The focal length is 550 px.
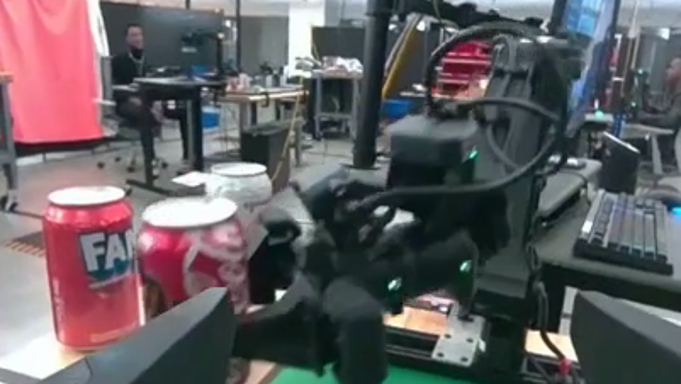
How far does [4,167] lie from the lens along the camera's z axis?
4.309 meters

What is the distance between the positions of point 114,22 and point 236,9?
3.939 ft

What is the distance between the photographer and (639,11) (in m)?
5.047

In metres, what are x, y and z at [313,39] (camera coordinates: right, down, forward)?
(-0.275, -1.557, 5.749)

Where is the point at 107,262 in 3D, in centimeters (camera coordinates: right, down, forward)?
(-17.6, 5.4, 41.8)

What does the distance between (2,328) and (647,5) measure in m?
5.549

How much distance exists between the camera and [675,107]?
15.021ft

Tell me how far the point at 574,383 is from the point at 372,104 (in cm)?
72.1

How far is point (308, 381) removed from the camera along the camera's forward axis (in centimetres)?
66.8

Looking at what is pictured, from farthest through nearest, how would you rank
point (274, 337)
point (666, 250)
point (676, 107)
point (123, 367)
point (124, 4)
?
point (124, 4) → point (676, 107) → point (666, 250) → point (274, 337) → point (123, 367)

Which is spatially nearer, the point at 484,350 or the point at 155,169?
the point at 484,350

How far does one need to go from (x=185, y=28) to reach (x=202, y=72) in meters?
0.363

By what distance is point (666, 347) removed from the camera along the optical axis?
7.7cm

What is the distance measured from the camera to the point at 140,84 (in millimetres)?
4178

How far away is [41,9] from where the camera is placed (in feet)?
16.930

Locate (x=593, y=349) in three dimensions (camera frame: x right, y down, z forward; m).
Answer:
(0.046, 0.028, 0.096)

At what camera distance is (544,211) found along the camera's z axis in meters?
0.987

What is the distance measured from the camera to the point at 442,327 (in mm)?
811

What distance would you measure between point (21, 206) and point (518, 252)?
4.445 m

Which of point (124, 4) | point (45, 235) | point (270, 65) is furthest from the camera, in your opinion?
point (270, 65)

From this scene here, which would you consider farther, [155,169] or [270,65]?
[270,65]

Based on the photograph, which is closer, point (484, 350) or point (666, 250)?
point (484, 350)

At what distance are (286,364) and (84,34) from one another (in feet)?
19.374
